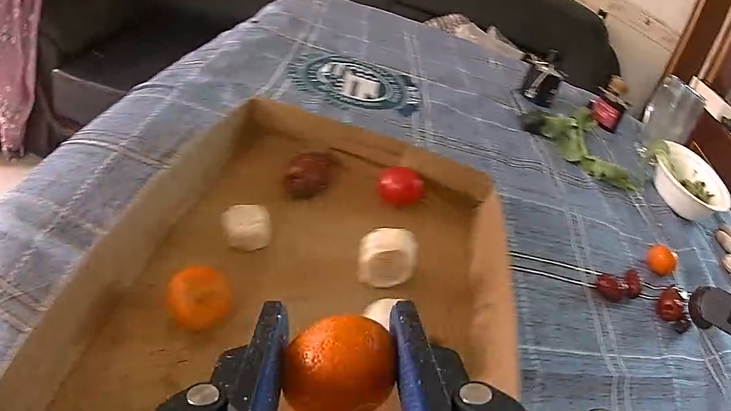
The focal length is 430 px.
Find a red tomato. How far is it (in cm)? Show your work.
Position in the image: (397, 186)
Endpoints: (377, 186), (423, 186)
Size in the image = 423 − 377 = 46 px
Real size ≈ 3.4 cm
Depth = focal length × real size / size in the image = 430 × 3.4 / 46 = 31.8 cm
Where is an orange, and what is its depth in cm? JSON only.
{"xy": [340, 363], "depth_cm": 10.0}
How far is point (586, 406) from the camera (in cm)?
21.9
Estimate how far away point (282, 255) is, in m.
0.252
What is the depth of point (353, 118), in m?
0.408
